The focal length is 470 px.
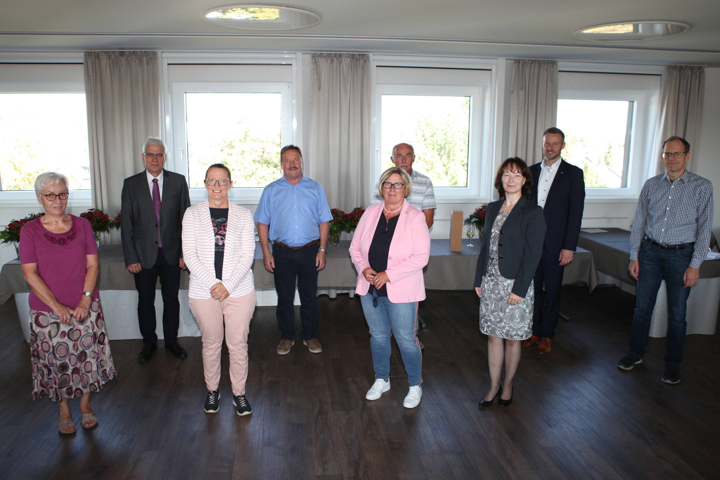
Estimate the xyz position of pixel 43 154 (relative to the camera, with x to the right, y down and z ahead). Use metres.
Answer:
(-3.69, -1.00, 5.52)

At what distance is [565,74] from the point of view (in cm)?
582

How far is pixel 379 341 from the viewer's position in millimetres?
3062

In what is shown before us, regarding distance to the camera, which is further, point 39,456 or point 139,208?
point 139,208

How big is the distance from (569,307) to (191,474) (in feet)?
13.7

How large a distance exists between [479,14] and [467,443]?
3.21 meters

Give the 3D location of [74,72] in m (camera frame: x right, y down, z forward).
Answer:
(-3.17, -1.87, 5.26)

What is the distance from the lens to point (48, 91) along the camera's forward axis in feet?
17.5

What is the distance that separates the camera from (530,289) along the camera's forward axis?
284 cm

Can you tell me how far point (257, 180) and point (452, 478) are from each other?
13.6 ft

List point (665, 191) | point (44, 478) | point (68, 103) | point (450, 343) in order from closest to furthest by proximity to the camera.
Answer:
point (44, 478), point (665, 191), point (450, 343), point (68, 103)

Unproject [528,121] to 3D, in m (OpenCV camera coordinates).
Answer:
(2.01, -1.42, 5.63)

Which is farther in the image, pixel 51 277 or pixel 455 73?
pixel 455 73

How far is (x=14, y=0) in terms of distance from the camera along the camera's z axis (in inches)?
132

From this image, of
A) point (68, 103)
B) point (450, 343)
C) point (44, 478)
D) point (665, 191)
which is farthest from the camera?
point (68, 103)

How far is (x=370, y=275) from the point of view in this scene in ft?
9.23

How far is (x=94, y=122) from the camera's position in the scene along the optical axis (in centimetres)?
513

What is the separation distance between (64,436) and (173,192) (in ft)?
5.66

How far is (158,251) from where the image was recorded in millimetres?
3604

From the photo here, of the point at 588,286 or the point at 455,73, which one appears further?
the point at 455,73

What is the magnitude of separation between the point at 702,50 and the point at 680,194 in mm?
2831

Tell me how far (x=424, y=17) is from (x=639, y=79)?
3618mm

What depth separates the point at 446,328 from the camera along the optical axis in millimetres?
4531
